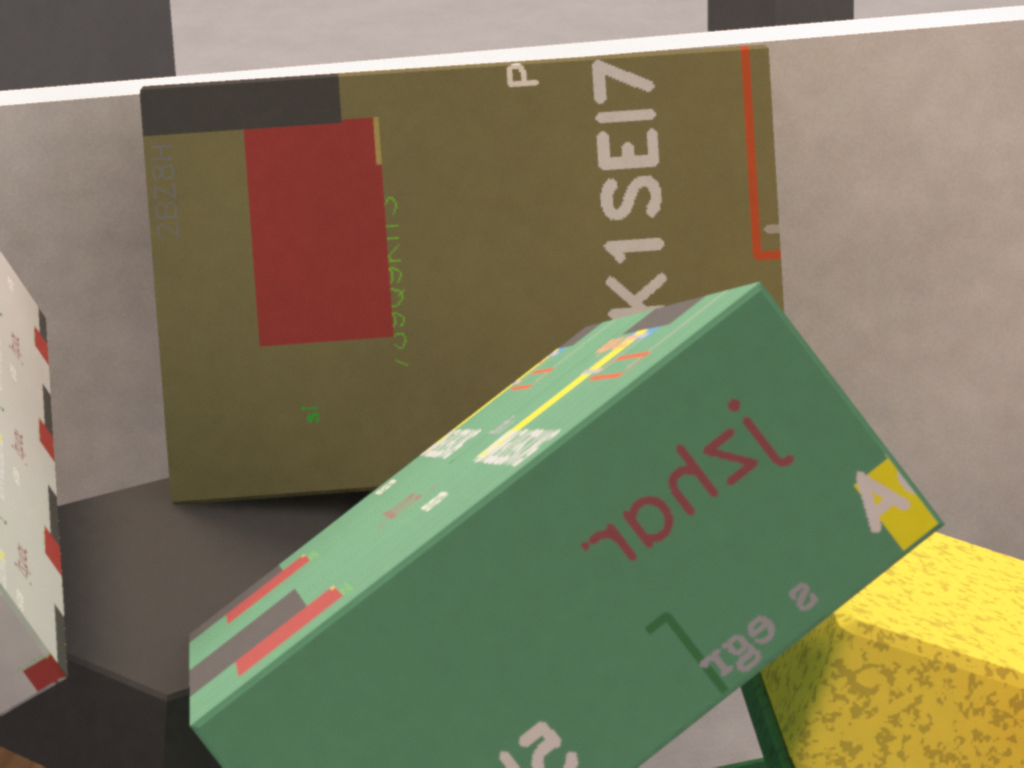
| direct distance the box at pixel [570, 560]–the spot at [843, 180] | 0.357 m. |
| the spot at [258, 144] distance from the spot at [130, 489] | 0.075 m. |
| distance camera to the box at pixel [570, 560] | 0.404 m. |
